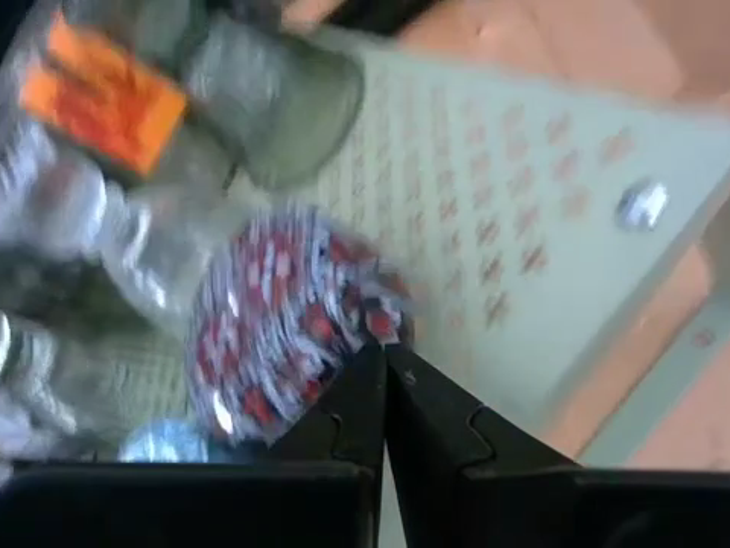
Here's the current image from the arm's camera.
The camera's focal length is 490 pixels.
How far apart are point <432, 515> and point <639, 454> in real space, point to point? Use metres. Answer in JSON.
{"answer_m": 0.181}
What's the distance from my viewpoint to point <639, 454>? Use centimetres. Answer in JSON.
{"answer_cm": 21.1}
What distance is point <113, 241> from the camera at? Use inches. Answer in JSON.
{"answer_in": 6.3}
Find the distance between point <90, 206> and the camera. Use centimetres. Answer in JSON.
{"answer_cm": 15.3}
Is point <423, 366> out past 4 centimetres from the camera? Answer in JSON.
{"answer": true}
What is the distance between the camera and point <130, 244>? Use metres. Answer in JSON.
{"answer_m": 0.164}
